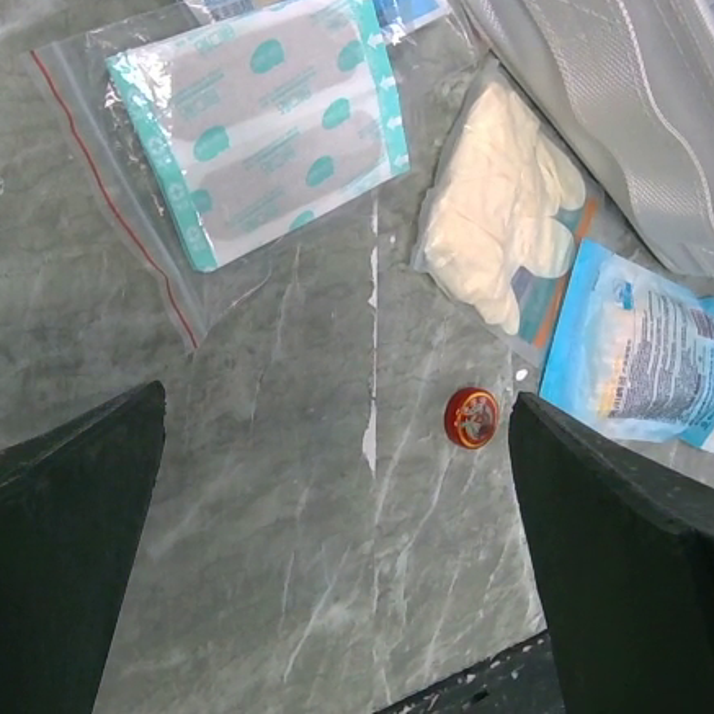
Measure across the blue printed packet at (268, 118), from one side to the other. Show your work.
Actual size ≈ 6.5 cm
Opposite edges: (235, 18), (303, 223)
Apparent size = √((303 - 235)² + (223 - 18)²) = 216 px
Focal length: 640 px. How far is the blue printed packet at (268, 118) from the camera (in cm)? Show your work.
Distance = focal length × actual size / apparent size = 640 × 6.5 / 216 = 19.3 cm
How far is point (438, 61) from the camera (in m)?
0.25
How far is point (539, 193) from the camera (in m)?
0.28
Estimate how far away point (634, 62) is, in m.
0.23
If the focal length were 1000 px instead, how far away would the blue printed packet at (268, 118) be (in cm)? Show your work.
Distance = focal length × actual size / apparent size = 1000 × 6.5 / 216 = 30.1 cm
